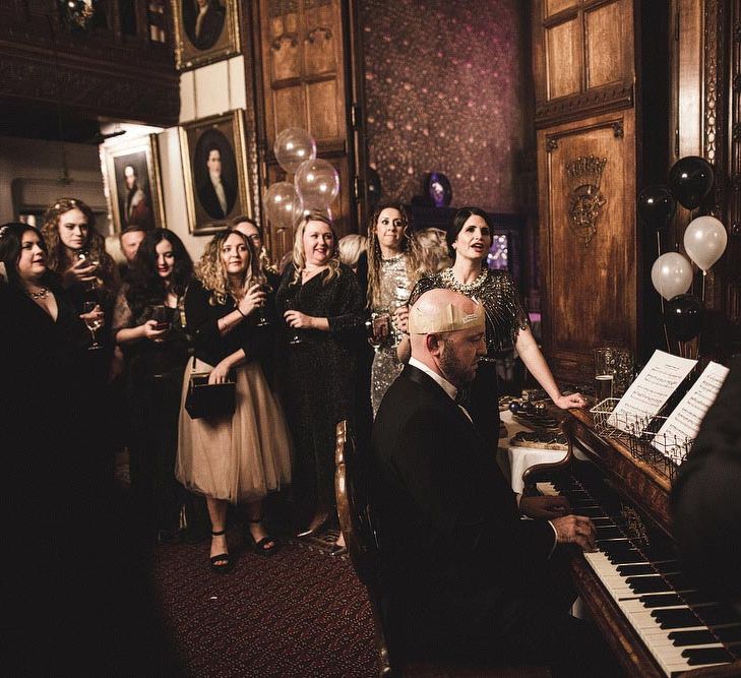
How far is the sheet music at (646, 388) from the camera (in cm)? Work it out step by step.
Endpoints: (677, 356), (622, 431)
True size ≈ 29.2 cm
Apparent size = √((677 - 622)² + (431 - 356)²) = 93 px
Focal length ≈ 650 px
Distance = focal length × true size / apparent size = 650 × 29.2 / 93 = 204.1 cm
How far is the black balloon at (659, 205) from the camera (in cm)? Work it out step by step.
Endpoints: (657, 186), (657, 230)
True size ≈ 25.7 cm
Apparent size = 230 - 186 = 44 px
Distance = focal length × true size / apparent size = 650 × 25.7 / 44 = 379.7 cm
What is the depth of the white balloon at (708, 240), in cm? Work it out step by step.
Endpoints: (722, 223), (688, 257)
True size ≈ 26.1 cm
Apparent size = √((722 - 688)² + (257 - 223)²) = 48 px
Distance = focal length × true size / apparent size = 650 × 26.1 / 48 = 353.4 cm
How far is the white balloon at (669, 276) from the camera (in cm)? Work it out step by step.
Endpoints: (670, 251), (670, 300)
True size ≈ 27.6 cm
Apparent size = 300 - 251 = 49 px
Distance = focal length × true size / apparent size = 650 × 27.6 / 49 = 366.1 cm
